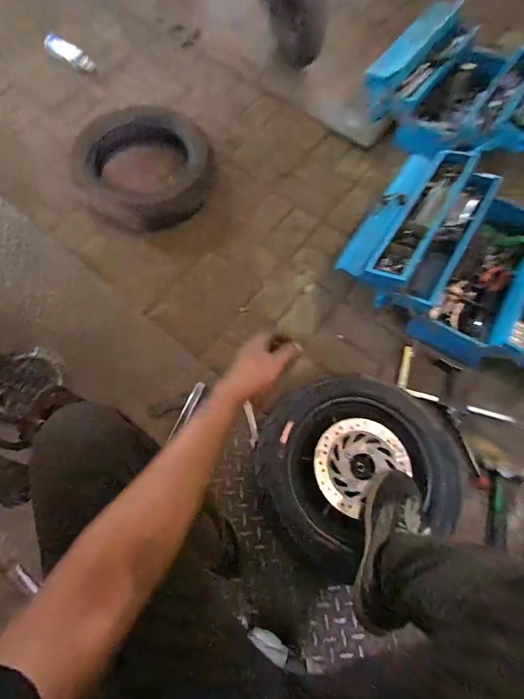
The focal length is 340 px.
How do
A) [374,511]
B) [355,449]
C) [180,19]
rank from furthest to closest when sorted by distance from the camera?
[180,19] > [355,449] > [374,511]

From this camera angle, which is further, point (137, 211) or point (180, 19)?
point (180, 19)

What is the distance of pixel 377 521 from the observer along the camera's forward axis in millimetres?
640

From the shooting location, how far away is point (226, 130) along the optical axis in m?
1.197

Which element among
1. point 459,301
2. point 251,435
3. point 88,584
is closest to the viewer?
point 88,584

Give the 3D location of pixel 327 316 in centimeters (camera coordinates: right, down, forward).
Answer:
(18.7, -9.4, 96.8)

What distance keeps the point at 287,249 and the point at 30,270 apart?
30.09 inches

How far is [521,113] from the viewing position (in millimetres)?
1068

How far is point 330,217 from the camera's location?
1.082 m

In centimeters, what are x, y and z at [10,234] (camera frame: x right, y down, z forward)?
(-75.3, -34.3, 99.4)

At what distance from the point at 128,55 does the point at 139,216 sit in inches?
31.70

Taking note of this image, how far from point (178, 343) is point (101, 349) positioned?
0.234 meters

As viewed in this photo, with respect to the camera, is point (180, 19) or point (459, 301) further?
point (180, 19)

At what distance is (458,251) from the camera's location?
0.903m

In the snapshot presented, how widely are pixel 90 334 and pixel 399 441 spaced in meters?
0.895

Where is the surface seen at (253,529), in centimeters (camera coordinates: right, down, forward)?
(-2.0, 42.3, 78.1)

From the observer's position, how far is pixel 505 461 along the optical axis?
2.686 ft

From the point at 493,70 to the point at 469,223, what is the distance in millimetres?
739

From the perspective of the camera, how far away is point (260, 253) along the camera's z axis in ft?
3.335

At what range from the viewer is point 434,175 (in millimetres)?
1006

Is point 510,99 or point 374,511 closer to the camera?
point 374,511

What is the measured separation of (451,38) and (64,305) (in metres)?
1.541

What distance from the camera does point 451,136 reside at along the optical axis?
106.0 centimetres
